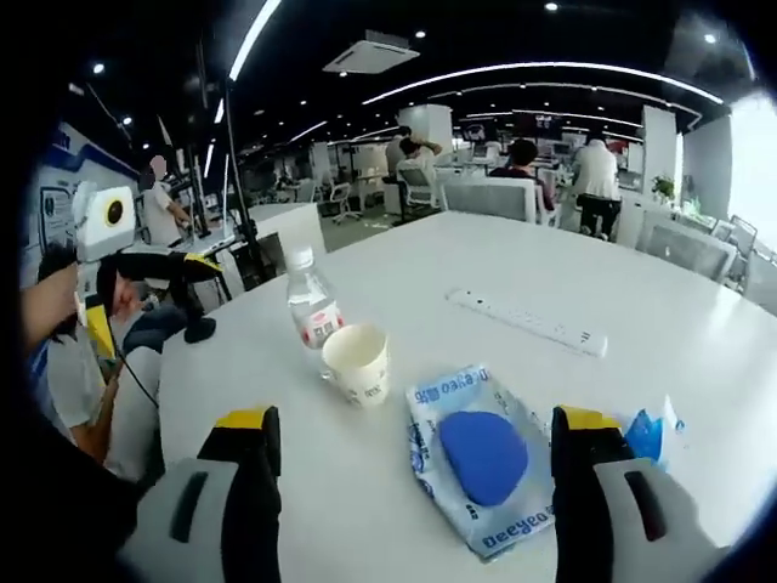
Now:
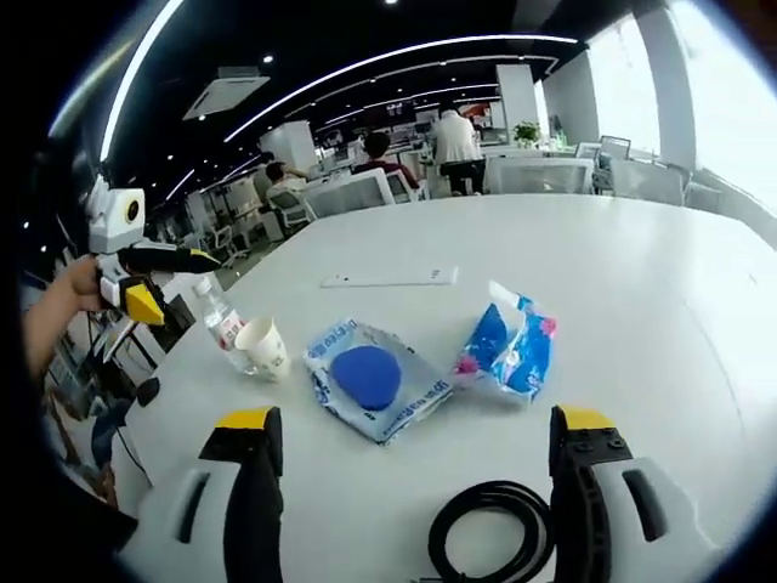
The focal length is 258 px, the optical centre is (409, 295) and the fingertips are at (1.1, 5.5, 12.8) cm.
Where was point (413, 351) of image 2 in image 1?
[550, 444]
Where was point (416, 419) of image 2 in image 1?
[530, 539]
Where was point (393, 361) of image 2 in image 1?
[522, 448]
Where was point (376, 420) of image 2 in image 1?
[478, 520]
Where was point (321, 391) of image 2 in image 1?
[418, 453]
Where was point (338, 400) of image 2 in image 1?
[437, 473]
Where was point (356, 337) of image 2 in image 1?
[484, 394]
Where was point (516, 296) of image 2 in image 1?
[675, 417]
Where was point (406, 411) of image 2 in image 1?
[521, 525]
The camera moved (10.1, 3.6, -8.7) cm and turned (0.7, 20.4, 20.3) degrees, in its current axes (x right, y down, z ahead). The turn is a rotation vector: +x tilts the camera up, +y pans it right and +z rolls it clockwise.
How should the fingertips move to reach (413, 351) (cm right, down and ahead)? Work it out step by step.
In image 1: (550, 444)
Lens distortion: too large to triangulate
Depth: about 32.7 cm
Right of the camera = (x - centre x) * depth / focal length = (413 - 409) * 32.7 / 258 = 0.5 cm
Down from the camera = (y - centre y) * depth / focal length = (351 - 295) * 32.7 / 258 = 7.1 cm
Offset = (right, down, depth) - fingertips = (0.5, 7.1, 32.7) - (1.1, 5.5, 12.8) = (-0.6, 1.6, 19.9) cm
Is that point where the fingertips would close? no
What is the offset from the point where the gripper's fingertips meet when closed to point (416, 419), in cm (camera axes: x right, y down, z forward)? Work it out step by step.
In image 1: (530, 539)
Lens distortion: too large to triangulate
Depth: about 25.0 cm
Right of the camera: about 0.7 cm
Down from the camera: about 13.0 cm
Offset = (right, down, depth) - fingertips = (0.7, 13.0, 25.0) - (1.1, 5.5, 12.8) = (-0.4, 7.5, 12.2) cm
Is that point where the fingertips would close? no
